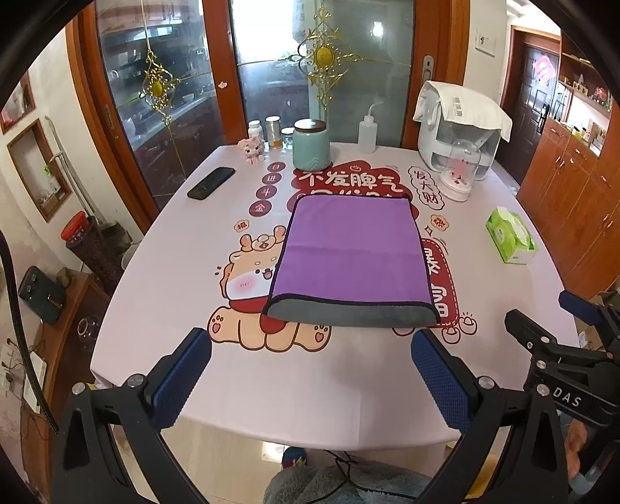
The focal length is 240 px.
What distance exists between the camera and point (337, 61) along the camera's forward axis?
57.7cm

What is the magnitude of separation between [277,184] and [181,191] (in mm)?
313

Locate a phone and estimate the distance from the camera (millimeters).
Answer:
[211, 183], 644 millimeters

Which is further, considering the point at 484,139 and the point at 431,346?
the point at 484,139

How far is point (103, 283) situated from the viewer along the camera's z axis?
1096 mm

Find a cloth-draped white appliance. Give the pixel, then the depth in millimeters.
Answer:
(457, 132), 551 millimeters

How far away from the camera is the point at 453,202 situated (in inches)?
22.34

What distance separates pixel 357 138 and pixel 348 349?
784 mm

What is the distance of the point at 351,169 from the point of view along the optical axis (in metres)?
0.665

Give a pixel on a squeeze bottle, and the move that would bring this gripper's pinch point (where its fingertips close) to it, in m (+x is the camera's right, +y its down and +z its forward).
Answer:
[368, 134], offset (0.198, -0.457, 0.557)

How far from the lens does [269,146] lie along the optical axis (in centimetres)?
78.0

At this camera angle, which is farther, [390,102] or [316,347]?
[390,102]

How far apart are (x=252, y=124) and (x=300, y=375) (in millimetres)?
782

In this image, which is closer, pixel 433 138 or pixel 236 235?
pixel 236 235

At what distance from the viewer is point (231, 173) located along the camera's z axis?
67.4cm

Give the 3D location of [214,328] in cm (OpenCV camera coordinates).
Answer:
(-16.1, 11.2, 37.6)

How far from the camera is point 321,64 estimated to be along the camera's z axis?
1.925ft

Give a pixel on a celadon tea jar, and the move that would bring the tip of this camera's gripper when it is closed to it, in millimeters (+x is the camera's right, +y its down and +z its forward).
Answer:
(310, 144), offset (6, -353, 455)

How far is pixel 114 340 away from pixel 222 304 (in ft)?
0.873

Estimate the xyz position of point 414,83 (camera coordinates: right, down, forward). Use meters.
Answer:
(0.362, -0.613, 0.587)

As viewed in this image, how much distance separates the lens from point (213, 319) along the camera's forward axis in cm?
38.7

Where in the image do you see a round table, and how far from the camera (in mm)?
[271, 380], 323 mm
